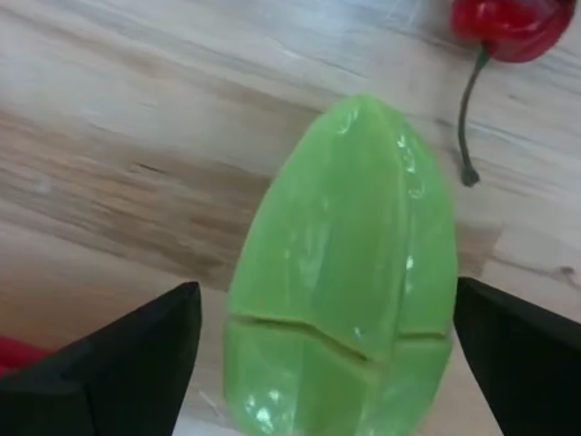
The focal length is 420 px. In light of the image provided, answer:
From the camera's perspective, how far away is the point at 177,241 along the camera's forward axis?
0.375 feet

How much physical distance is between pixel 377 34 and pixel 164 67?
0.052 m

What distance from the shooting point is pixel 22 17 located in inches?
3.88

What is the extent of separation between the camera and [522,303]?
0.089 metres

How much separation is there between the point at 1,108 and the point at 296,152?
2.98 inches

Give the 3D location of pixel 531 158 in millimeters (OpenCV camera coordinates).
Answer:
(64, -16, 112)

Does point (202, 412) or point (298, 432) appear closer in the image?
point (298, 432)

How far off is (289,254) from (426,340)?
35 mm

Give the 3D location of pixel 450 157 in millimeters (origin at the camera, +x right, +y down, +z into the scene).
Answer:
(42, -16, 111)

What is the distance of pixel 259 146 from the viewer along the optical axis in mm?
108

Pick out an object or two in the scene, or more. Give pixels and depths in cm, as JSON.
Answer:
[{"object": "green star fruit", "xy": [340, 273], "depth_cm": 8.2}]

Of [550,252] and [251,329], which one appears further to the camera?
[550,252]

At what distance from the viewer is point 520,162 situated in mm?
112

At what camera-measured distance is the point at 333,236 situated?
0.273ft

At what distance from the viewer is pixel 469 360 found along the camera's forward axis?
0.320 ft

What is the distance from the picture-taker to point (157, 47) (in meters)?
0.101

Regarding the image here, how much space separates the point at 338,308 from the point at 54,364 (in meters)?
0.050
